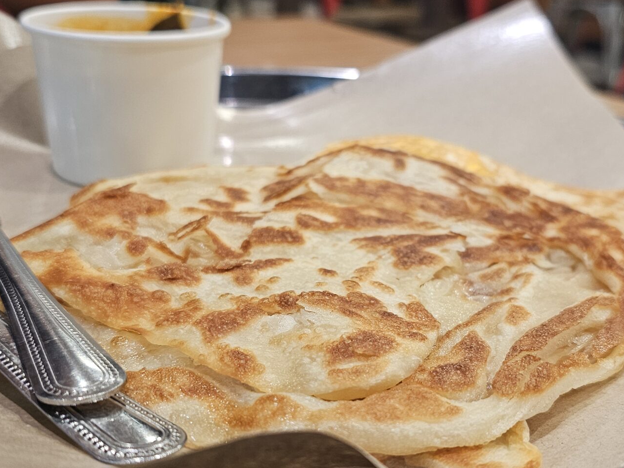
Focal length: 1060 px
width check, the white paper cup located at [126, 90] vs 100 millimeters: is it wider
no
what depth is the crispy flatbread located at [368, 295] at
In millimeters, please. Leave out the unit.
336
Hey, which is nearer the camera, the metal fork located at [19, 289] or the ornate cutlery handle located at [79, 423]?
ornate cutlery handle
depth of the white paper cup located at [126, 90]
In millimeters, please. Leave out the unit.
458
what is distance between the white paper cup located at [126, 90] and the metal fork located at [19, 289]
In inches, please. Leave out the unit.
6.7
